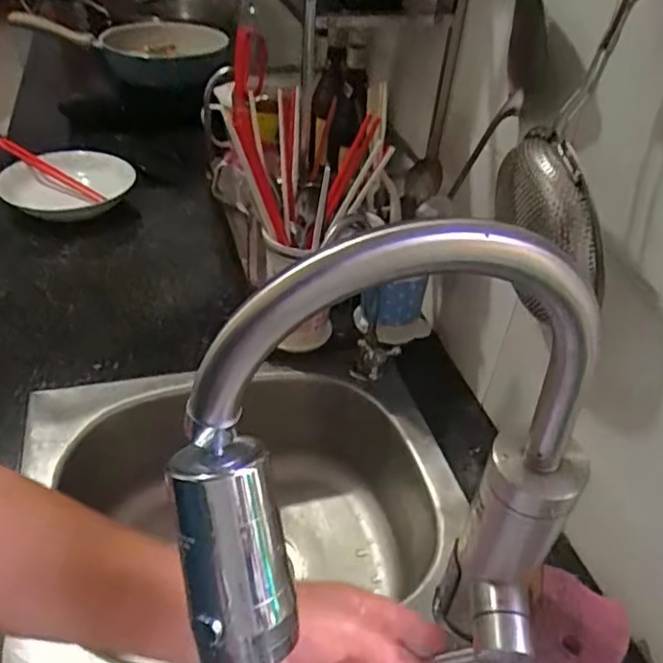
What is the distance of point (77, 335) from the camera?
759 millimetres

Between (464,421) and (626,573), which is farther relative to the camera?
(464,421)

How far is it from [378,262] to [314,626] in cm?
24.8

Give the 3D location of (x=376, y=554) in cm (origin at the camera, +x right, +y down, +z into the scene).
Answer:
(5.1, 25.5, 68.9)

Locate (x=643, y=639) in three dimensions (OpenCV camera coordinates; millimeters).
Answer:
(250, 247, 482)

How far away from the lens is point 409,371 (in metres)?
0.74

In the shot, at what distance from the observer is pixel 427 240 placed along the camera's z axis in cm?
22.8

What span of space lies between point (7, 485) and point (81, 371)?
0.37 metres

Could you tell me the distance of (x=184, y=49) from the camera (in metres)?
1.44

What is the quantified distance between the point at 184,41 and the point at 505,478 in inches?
55.46

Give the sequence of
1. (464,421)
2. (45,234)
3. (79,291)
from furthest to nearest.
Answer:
(45,234)
(79,291)
(464,421)

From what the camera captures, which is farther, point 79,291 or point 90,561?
point 79,291

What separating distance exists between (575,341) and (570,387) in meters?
0.04

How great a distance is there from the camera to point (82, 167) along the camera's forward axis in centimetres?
104.1

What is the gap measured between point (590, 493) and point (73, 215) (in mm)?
832

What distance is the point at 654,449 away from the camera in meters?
0.47

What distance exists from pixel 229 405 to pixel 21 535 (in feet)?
0.60

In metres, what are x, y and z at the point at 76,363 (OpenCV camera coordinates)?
(-0.301, 0.038, 0.715)

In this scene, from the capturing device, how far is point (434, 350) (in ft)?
2.47

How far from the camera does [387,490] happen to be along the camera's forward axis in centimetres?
72.0

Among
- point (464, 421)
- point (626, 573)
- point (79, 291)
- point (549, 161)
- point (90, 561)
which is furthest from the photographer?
point (79, 291)

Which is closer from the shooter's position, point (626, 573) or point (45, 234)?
point (626, 573)

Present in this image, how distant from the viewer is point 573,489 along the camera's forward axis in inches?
13.45
